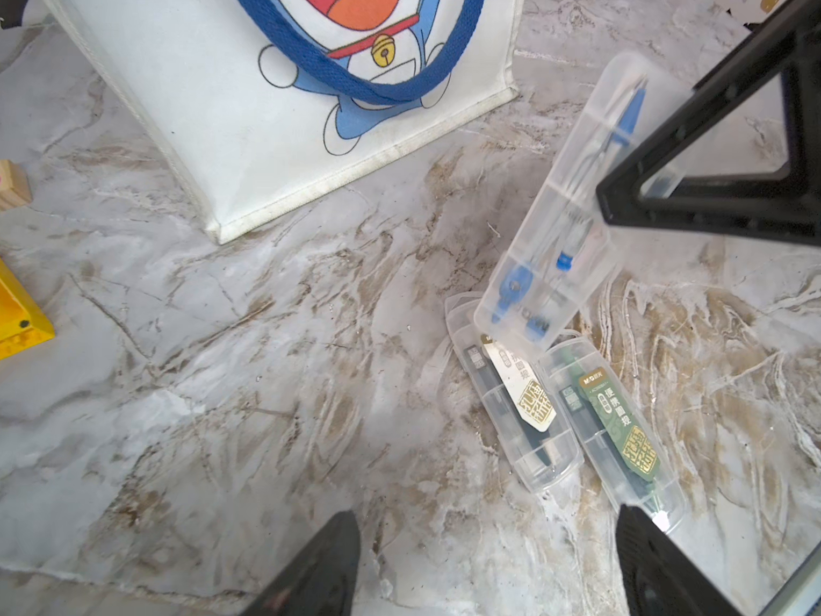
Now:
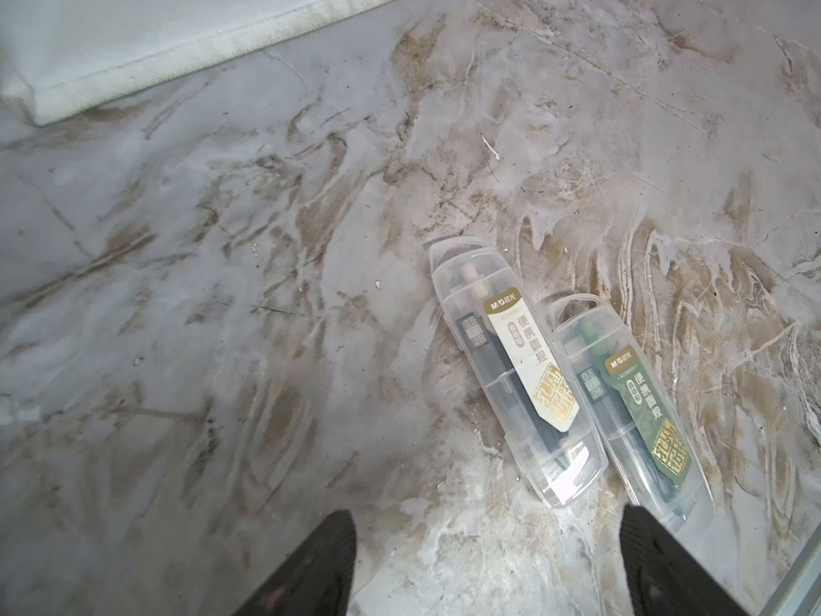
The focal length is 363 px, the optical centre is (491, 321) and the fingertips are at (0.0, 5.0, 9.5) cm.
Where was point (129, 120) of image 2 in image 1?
[266, 236]
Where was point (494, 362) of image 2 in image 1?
[490, 380]
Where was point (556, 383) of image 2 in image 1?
[536, 394]
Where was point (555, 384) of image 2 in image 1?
[535, 395]
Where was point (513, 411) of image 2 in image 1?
[504, 417]
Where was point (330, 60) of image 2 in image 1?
[385, 186]
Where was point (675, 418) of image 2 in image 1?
[645, 427]
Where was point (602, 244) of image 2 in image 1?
[583, 292]
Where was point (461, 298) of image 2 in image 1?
[466, 334]
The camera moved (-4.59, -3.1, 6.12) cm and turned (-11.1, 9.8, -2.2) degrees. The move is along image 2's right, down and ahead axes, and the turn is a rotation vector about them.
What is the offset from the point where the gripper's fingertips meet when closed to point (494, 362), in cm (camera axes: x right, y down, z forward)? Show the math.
Match in image 1: (490, 380)
Lens distortion: small
Without the rotation = (490, 380) rotated by (11.1, -9.8, 2.2) degrees = (427, 308)
Parallax in x = 427 - 494 = -67 px
Pixels from centre = 427 - 491 = -64 px
Depth = (focal length · move right - pixels from centre · move ahead) / parallax = (363 · (-4.59) - (-64) · 6.12) / (-67) = (-1666.17 - (-391.68)) / (-67) = -1274.49 / (-67) = 19.0 cm
Right of the camera ≈ 0.1 cm
Down from the camera ≈ 2.0 cm
Offset = (right, down, depth) - fingertips = (0.1, 2.0, 19.0) - (0.0, 5.0, 9.5) = (0.1, -3.0, 9.5) cm
Between the fingers? no
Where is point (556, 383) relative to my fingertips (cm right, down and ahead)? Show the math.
Match in image 1: (536, 394)
Lens distortion: small
Without the rotation = (536, 394) rotated by (11.1, -9.8, 2.2) degrees = (472, 323)
Parallax in x = 472 - 556 = -84 px
Pixels from centre = 472 - 491 = -19 px
Depth = (focal length · move right - pixels from centre · move ahead) / parallax = (363 · (-4.59) - (-19) · 6.12) / (-84) = (-1666.17 - (-116.28)) / (-84) = -1549.89 / (-84) = 18.5 cm
Right of the camera ≈ 3.3 cm
Down from the camera ≈ 3.0 cm
Offset = (right, down, depth) - fingertips = (3.3, 3.0, 18.5) - (0.0, 5.0, 9.5) = (3.3, -2.0, 9.0) cm
Between the fingers? no
